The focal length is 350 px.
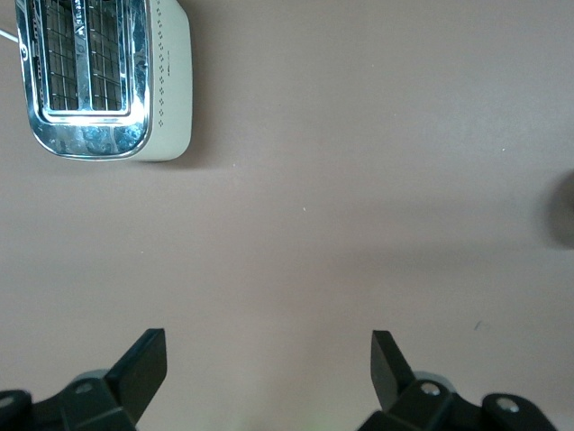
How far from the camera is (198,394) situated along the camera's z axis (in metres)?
0.65

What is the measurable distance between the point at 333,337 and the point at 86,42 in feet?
1.89

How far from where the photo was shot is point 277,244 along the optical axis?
23.88 inches

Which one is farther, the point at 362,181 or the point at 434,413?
the point at 362,181

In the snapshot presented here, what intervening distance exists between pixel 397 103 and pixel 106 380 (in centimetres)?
56.1

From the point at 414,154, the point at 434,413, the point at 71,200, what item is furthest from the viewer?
the point at 71,200

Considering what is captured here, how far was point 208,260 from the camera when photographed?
61.6 cm

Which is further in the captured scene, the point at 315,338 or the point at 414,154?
the point at 315,338

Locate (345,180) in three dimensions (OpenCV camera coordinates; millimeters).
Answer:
(98, -58, 586)

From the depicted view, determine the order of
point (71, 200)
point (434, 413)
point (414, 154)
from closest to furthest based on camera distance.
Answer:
1. point (434, 413)
2. point (414, 154)
3. point (71, 200)

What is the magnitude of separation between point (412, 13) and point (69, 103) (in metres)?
0.51

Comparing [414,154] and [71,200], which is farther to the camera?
[71,200]

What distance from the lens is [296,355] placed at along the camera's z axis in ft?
2.08

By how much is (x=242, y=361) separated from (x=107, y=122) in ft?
1.51

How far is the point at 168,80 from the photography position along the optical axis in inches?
18.21

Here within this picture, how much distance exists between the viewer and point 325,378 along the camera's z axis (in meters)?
0.64

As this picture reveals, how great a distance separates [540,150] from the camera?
1.851ft

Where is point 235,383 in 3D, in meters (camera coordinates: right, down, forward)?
(-0.096, 0.314, 0.647)

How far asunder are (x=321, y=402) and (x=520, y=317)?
1.276ft

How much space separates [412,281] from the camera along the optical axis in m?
0.60

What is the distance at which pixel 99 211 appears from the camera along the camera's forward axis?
612mm

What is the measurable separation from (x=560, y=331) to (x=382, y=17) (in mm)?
617

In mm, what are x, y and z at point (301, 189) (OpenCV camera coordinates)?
(24, -43, 591)
